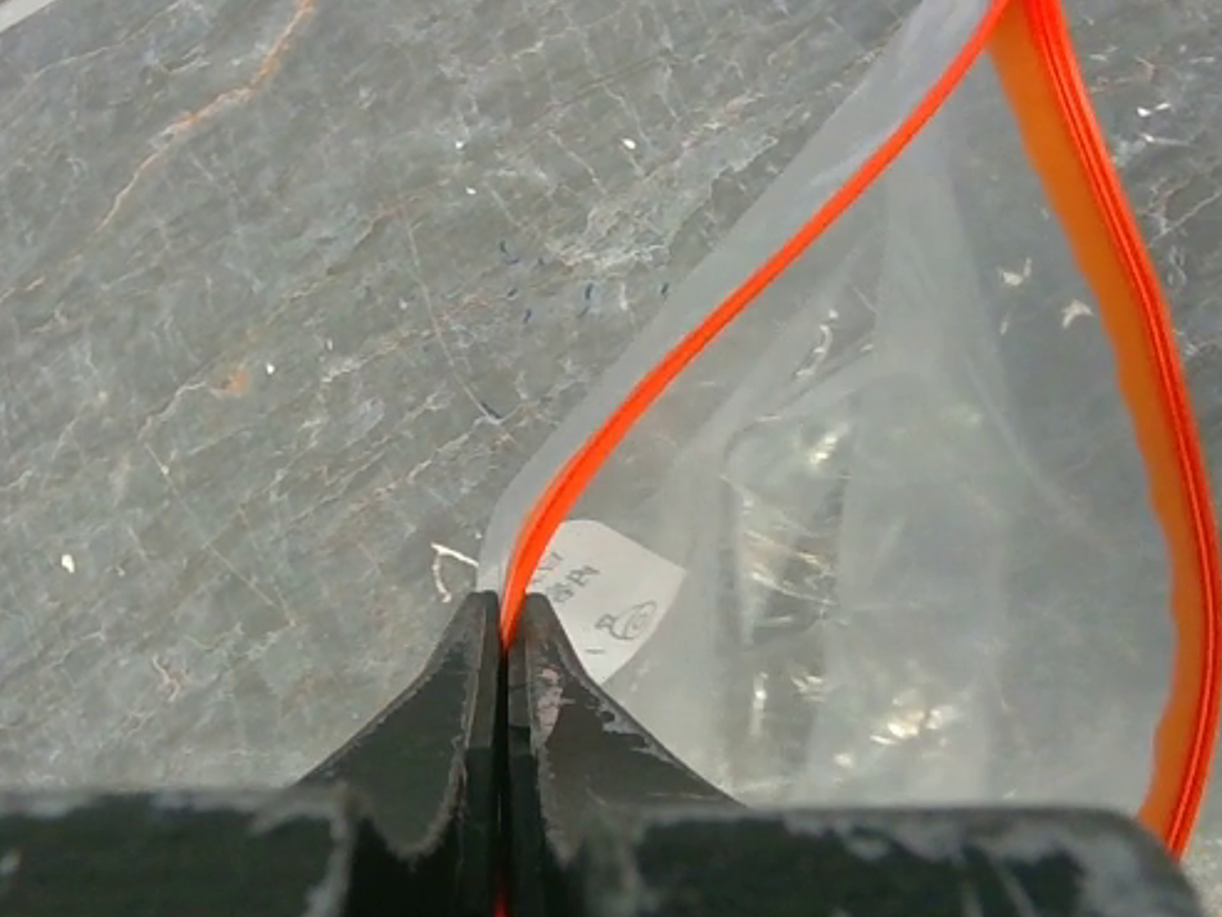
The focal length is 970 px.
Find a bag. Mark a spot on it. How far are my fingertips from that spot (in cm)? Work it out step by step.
Where the fingertips would meet: at (505, 614), depth ≈ 14.9 cm
Bag: at (871, 529), depth ≈ 35.1 cm
Forward = object depth − fingertip depth = 35.1 − 14.9 = 20.2 cm
Right of the fingertips ≈ 13.0 cm
Down from the fingertips ≈ -0.5 cm
Distance = √(forward² + right² + down²) = √(20.2² + 13.0² + (-0.5)²) = 24.0 cm
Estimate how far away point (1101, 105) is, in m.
0.340
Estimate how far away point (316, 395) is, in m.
0.439
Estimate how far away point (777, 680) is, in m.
0.353
